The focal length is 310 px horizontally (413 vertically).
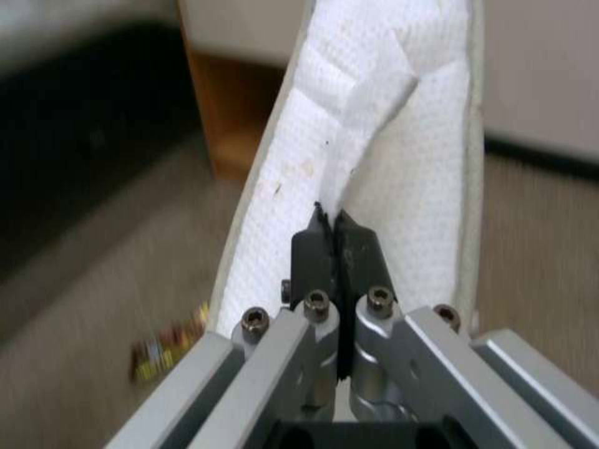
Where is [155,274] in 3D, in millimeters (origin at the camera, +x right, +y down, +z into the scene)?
(-335, 89, 707)

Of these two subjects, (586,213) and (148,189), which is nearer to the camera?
(586,213)

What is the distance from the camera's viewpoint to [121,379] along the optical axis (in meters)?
0.548

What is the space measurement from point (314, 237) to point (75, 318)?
735 mm

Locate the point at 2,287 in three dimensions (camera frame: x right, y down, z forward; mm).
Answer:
(-720, 118, 736)

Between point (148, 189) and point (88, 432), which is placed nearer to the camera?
point (88, 432)

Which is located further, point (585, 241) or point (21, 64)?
point (585, 241)

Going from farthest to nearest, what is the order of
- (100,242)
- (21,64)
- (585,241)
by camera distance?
(100,242) → (585,241) → (21,64)

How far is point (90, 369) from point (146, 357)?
0.349 ft

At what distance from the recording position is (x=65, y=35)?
19.48 inches

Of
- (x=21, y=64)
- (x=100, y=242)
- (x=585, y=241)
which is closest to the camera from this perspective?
(x=21, y=64)

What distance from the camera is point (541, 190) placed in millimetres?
735

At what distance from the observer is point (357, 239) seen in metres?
0.115

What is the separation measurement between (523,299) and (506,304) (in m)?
0.036

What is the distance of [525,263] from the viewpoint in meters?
0.610

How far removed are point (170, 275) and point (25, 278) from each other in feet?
1.250

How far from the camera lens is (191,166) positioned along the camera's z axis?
992 mm

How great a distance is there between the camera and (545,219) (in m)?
0.679

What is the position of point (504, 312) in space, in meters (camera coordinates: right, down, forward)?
(0.372, 0.121, 0.546)

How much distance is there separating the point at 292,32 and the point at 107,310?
22.59 inches

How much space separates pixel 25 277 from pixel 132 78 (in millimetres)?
462

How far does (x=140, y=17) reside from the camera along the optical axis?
1.884 ft

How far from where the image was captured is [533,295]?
0.561 m
